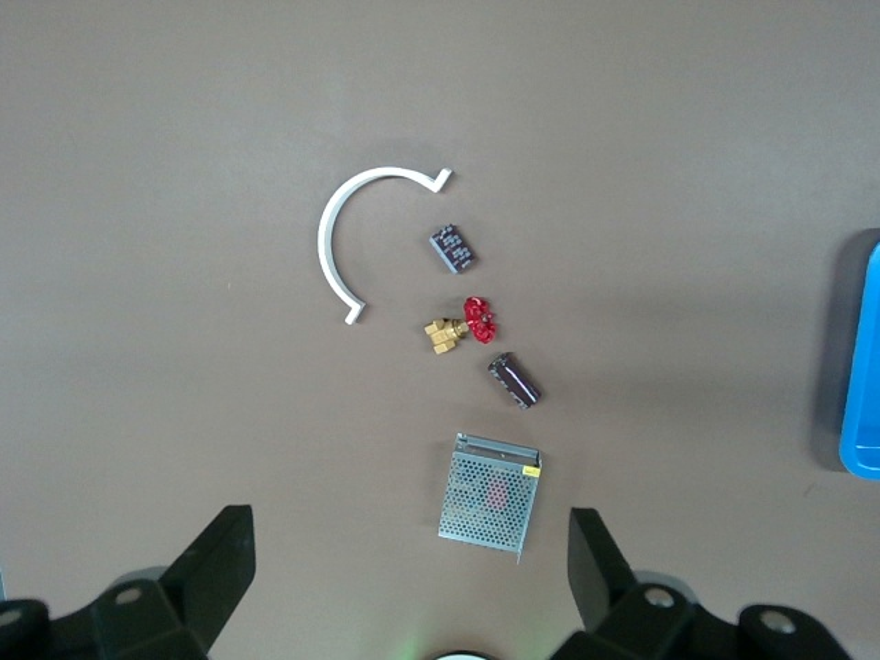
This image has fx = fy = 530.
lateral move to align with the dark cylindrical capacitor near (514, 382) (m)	right: 0.087
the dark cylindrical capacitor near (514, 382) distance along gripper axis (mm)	421
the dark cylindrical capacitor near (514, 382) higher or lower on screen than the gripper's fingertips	higher
